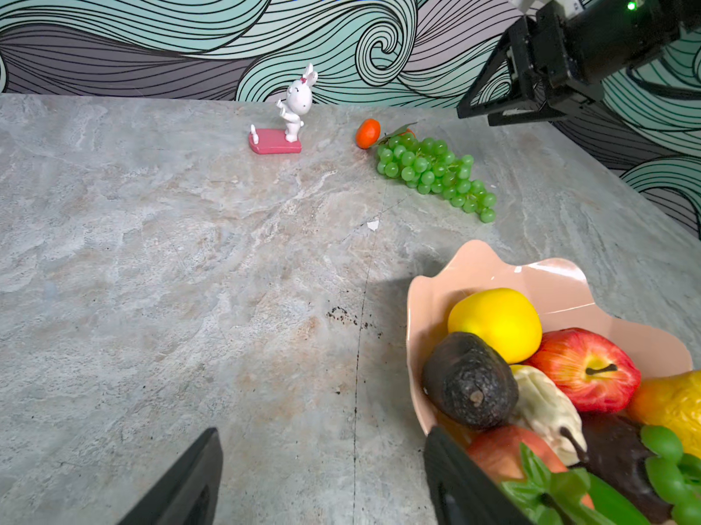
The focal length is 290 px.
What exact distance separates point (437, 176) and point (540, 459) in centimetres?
34.5

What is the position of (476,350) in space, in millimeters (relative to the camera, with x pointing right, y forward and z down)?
(78, 194, 52)

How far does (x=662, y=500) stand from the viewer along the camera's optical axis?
7.34 inches

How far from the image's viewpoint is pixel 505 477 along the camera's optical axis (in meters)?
0.155

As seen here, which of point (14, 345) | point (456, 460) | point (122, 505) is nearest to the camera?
point (456, 460)

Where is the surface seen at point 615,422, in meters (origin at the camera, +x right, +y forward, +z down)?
(0.180, 0.218, 0.103)

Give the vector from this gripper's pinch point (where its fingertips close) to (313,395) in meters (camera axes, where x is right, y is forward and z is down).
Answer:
(-0.022, 0.151, 0.051)

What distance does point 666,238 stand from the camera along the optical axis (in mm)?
526

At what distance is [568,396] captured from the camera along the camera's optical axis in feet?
0.771

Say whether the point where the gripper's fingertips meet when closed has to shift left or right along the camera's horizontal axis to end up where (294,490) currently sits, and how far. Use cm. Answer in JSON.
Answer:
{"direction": "left", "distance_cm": 3.0}

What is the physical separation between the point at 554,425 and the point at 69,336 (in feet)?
1.169

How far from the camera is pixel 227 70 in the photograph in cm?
49.8

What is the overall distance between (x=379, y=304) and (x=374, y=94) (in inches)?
18.88

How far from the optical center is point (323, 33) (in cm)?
51.8

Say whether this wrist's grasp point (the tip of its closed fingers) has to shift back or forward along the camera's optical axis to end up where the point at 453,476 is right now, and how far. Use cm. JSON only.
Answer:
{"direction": "back", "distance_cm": 1.7}

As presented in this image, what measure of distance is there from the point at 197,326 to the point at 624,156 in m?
0.871

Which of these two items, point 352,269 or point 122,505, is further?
point 352,269

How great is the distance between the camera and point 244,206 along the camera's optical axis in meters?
0.356

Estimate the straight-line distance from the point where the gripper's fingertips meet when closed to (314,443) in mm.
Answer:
152

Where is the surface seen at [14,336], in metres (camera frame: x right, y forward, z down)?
(-0.272, 0.211, 0.055)

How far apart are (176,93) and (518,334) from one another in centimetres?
59.5

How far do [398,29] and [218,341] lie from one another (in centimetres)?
59.3

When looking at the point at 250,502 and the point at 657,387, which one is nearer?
the point at 250,502

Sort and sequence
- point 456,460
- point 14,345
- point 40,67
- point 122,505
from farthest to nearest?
point 40,67
point 14,345
point 122,505
point 456,460

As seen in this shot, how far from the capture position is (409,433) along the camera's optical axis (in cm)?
24.4

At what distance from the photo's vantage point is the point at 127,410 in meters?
0.203

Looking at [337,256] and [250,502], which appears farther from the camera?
[337,256]
